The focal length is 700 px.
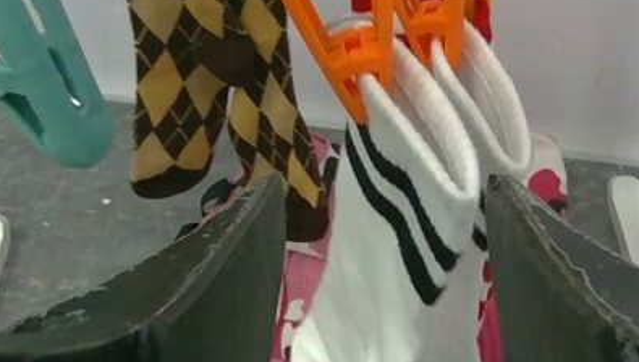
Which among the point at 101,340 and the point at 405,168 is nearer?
the point at 101,340

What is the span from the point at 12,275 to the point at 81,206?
0.088 m

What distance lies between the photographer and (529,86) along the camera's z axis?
684mm

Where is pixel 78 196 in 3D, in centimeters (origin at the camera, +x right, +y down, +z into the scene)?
(-22.8, 1.3, 70.1)

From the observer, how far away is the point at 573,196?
0.656 m

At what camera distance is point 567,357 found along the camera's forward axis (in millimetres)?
79

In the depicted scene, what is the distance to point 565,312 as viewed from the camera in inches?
3.15

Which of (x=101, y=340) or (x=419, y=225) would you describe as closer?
(x=101, y=340)

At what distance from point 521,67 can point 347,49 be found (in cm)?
52.1

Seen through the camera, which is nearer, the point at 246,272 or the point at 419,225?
the point at 246,272

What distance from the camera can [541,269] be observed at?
0.304ft

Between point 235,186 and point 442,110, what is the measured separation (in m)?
0.487

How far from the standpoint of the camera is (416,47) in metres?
0.196

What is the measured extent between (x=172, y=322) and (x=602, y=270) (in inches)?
2.12

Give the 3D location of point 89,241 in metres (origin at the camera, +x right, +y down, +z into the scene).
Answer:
(-0.202, 0.052, 0.657)

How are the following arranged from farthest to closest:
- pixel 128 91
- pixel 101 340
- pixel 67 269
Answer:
pixel 128 91
pixel 67 269
pixel 101 340

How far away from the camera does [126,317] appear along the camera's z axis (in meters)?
0.079

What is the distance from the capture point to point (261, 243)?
0.118 meters

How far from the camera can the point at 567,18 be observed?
627 millimetres

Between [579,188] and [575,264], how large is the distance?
611 mm

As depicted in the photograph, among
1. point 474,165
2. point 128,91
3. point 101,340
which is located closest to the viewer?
point 101,340

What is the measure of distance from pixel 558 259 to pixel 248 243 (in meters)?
0.045

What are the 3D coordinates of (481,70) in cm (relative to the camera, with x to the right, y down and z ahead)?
(4.9, -3.3, 20.5)
